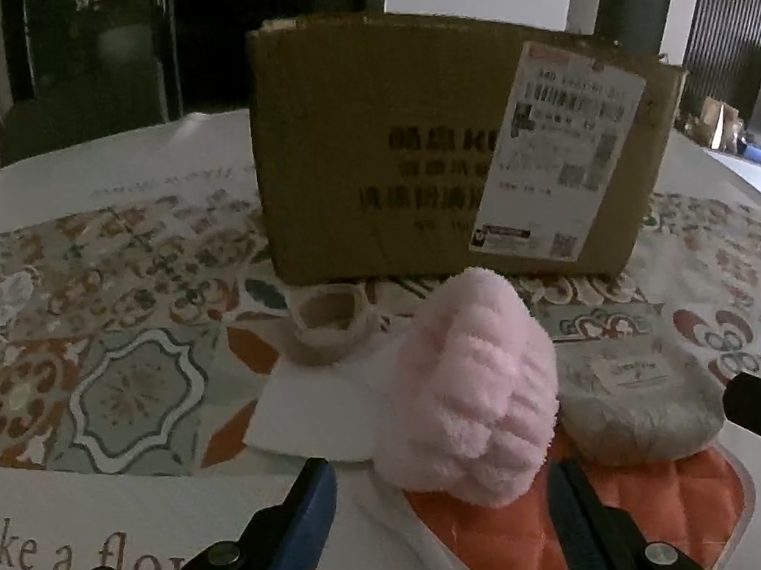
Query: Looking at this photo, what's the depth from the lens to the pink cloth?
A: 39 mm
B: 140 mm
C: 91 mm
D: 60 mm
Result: B: 140 mm
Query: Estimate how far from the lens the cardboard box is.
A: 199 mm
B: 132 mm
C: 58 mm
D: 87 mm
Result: A: 199 mm
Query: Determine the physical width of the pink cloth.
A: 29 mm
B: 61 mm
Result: B: 61 mm
